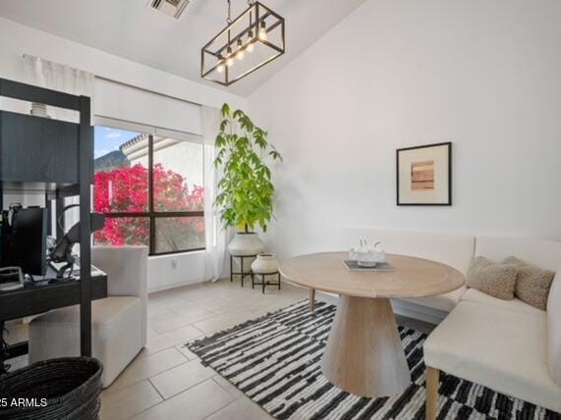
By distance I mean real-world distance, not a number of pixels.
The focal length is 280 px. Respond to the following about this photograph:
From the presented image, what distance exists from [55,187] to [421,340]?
9.66 feet

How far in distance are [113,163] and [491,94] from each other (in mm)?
4065

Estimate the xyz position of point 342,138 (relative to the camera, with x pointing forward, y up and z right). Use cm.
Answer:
(344, 88, 77)

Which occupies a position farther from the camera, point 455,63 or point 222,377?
point 455,63

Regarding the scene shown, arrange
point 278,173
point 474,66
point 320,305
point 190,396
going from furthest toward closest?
point 278,173 > point 320,305 > point 474,66 > point 190,396

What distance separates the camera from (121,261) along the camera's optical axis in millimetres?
2199

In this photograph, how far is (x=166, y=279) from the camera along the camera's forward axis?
382 centimetres

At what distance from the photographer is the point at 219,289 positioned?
377 centimetres

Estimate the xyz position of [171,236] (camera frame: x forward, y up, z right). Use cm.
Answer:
(397, -38, -150)

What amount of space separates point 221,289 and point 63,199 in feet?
6.55

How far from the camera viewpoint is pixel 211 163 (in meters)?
4.12

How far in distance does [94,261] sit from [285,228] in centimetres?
244

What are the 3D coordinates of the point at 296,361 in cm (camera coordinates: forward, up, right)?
(199, -108, 11)

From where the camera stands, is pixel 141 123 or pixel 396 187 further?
pixel 141 123

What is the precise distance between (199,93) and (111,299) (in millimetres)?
2996

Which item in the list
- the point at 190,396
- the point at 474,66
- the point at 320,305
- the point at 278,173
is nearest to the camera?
the point at 190,396

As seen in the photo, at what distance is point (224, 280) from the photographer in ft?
14.0

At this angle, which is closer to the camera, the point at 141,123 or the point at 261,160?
the point at 141,123

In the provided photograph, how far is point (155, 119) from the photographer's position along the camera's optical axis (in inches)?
144

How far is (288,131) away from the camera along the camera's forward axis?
407 cm

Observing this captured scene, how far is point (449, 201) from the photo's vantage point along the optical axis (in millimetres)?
2615

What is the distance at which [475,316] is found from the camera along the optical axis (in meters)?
1.63

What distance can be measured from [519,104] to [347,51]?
6.29 ft
